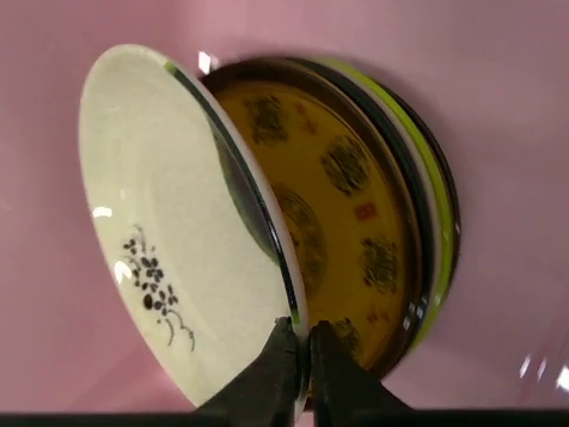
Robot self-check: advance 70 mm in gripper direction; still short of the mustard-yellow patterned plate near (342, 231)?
No.
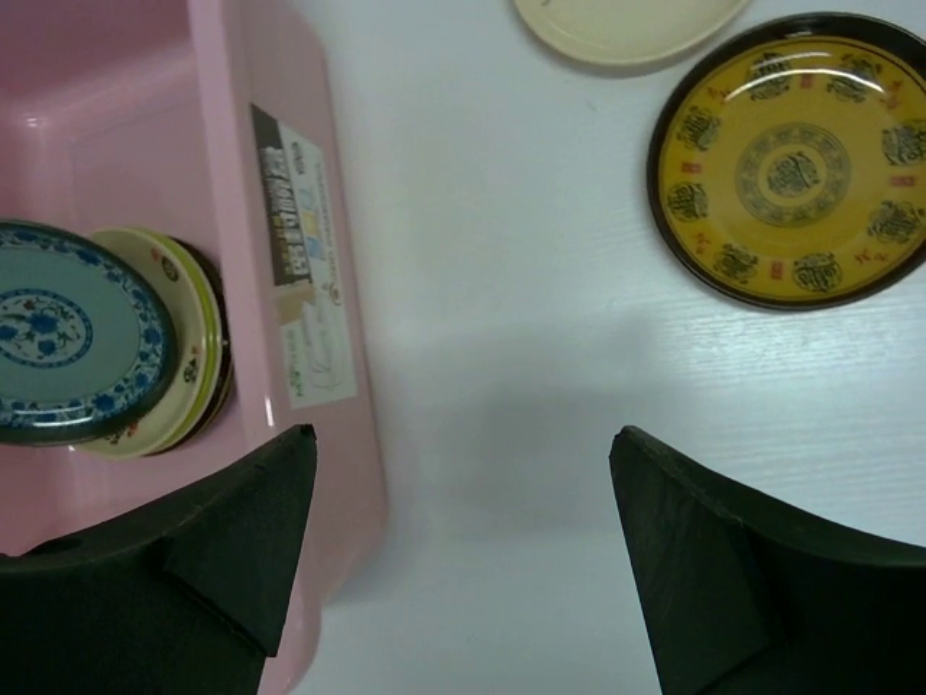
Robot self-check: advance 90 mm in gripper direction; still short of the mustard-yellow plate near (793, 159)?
Yes.
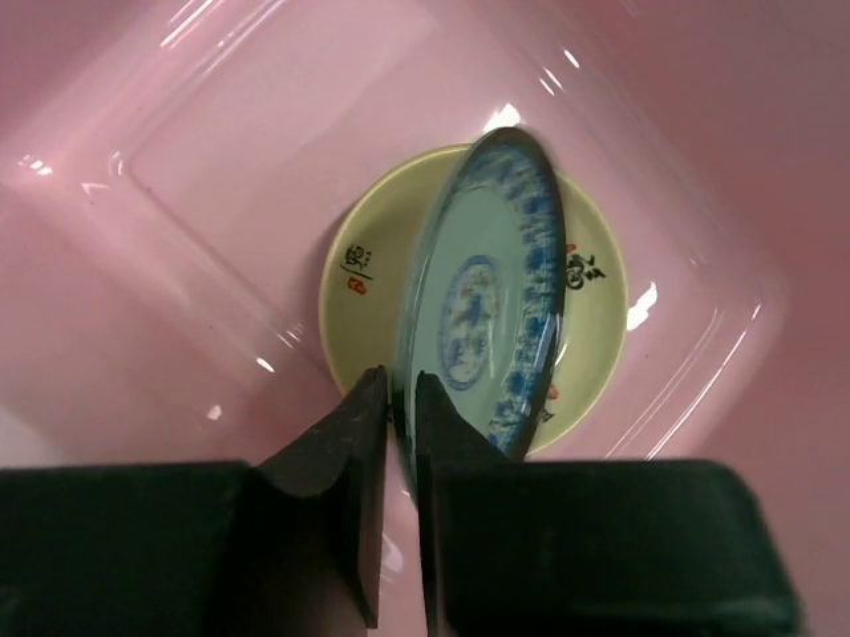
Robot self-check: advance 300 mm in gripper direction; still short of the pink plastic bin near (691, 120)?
No.
